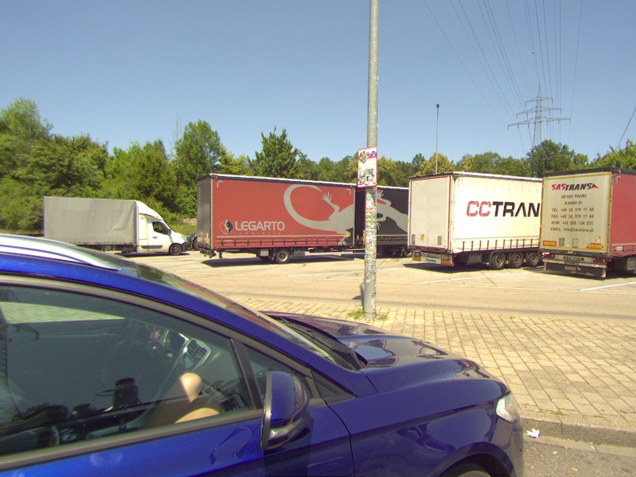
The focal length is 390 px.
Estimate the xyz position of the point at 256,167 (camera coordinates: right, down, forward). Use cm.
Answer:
(-691, -762, 4403)

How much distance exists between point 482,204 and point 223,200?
11.3 m

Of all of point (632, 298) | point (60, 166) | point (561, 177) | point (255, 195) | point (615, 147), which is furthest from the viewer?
point (615, 147)

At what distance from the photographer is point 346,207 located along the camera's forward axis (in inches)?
824

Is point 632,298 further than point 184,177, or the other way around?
point 184,177

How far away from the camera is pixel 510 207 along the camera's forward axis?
1770cm

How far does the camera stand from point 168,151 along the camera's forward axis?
149 ft

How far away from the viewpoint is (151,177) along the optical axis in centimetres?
3696

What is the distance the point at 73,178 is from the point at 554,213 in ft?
131

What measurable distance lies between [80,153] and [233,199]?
117 ft

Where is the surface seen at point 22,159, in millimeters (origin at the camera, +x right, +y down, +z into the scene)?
(-31534, -8047, 41923)

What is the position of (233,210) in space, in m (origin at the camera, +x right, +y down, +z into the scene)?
(-3.87, -1.25, 17.80)

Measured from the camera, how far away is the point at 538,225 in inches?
648

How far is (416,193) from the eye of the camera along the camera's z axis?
17347mm

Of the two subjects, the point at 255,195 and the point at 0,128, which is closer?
the point at 255,195

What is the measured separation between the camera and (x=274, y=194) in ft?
61.8

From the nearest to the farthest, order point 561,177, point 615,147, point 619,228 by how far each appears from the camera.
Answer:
point 619,228, point 561,177, point 615,147

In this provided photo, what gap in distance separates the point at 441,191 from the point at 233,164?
100 feet

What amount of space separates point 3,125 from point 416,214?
48.7m

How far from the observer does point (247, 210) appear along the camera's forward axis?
715 inches

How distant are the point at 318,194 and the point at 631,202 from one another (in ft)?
42.8

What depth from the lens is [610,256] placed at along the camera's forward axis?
1565cm

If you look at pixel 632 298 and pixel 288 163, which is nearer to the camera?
pixel 632 298
